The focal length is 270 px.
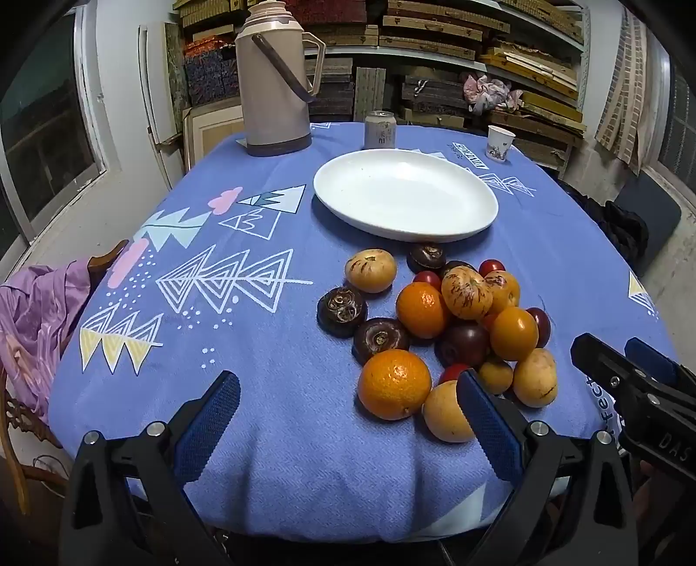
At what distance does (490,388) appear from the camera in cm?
17.1

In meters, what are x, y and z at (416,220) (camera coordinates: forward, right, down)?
(0.321, 0.084, -0.096)

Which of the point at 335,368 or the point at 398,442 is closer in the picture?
the point at 398,442

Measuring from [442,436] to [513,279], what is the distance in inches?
6.03

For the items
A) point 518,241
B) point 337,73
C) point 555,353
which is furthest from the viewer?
point 337,73

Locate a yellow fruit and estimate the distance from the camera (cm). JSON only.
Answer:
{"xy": [444, 418], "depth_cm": 14.0}

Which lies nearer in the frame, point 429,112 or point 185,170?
point 429,112

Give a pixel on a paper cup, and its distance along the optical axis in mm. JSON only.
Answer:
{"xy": [499, 144], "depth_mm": 498}

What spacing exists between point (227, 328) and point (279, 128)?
466mm

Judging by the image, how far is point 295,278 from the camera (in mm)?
262

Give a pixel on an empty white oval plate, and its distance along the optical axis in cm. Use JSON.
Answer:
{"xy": [405, 194], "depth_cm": 36.7}

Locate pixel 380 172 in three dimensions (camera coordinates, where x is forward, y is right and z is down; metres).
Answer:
(0.412, 0.053, -0.206)

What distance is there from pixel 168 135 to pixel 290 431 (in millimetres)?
1749

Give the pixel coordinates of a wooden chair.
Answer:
(106, 263)

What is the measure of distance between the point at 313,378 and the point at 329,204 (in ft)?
0.634

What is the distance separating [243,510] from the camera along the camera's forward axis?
122 mm

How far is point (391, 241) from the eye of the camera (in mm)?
300

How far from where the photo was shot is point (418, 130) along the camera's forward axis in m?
0.649

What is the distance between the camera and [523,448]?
0.056 meters

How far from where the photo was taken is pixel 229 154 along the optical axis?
1.766 ft

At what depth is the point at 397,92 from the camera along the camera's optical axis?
1.233 meters

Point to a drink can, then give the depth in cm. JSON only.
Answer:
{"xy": [379, 129], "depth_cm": 45.4}

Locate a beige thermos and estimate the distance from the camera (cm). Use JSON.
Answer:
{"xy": [274, 83], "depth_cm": 39.5}
